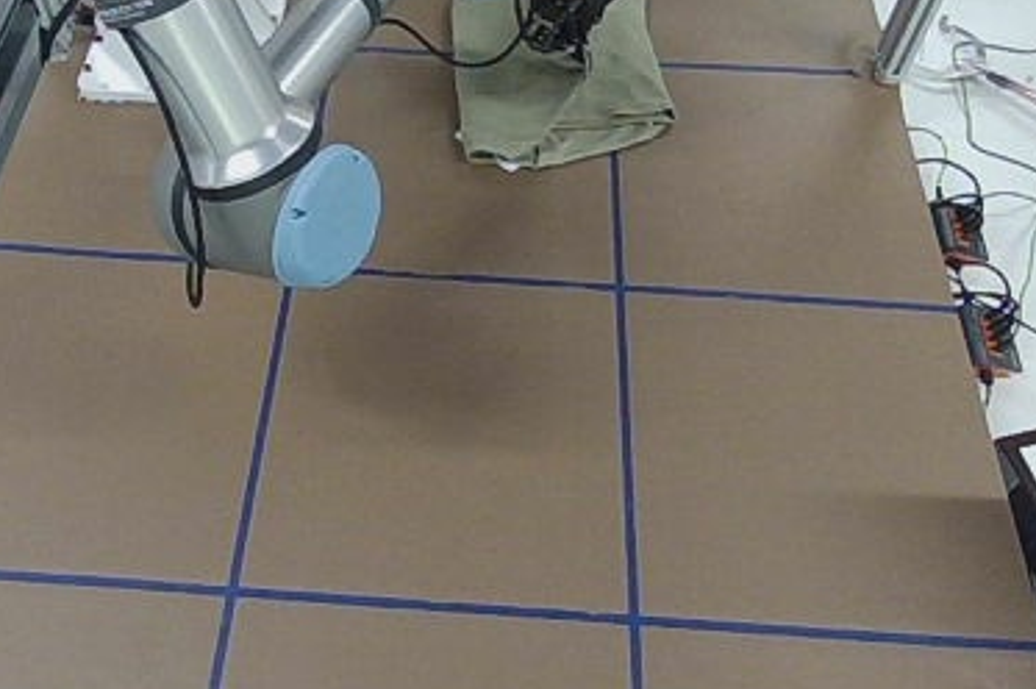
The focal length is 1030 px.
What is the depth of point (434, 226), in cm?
128.8
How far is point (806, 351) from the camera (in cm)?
118.7
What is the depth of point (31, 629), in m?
1.00
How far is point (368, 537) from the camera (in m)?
1.06
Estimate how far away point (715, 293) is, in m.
1.23
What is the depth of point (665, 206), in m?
1.31
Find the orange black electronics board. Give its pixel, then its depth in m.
(959, 220), 1.372 m
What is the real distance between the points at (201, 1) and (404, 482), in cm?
56.6
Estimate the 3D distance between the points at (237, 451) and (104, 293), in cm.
27.5
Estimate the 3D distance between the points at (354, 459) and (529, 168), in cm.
47.2
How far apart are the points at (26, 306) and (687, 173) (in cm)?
84.4
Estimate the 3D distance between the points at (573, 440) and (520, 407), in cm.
6.9
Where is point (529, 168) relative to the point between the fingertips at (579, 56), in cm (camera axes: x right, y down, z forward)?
-6.0, 13.6, 4.1
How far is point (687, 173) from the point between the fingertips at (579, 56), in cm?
21.0
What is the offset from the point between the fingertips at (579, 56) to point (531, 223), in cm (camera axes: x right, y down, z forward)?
-6.1, 21.3, -0.9
